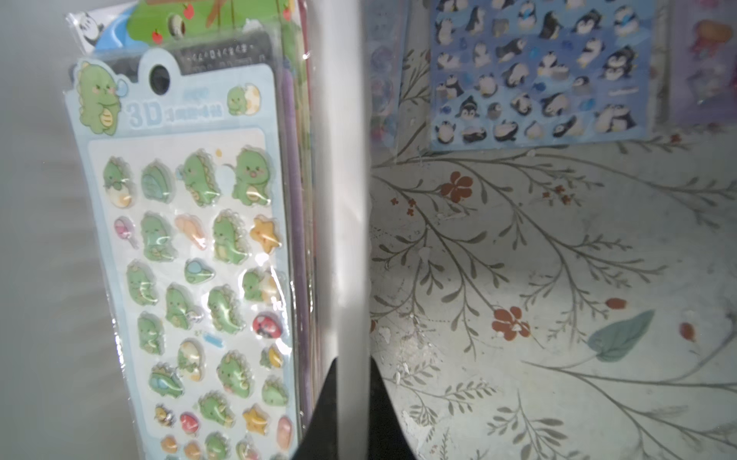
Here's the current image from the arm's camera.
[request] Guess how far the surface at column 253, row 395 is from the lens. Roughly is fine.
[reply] ~13cm.
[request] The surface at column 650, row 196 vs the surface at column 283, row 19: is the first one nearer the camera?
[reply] No.
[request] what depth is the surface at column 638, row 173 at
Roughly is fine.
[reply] ~12cm.
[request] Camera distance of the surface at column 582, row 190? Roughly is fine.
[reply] ~13cm.
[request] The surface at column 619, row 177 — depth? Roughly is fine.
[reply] ~13cm.
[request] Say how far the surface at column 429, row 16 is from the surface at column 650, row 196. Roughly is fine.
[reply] ~14cm.
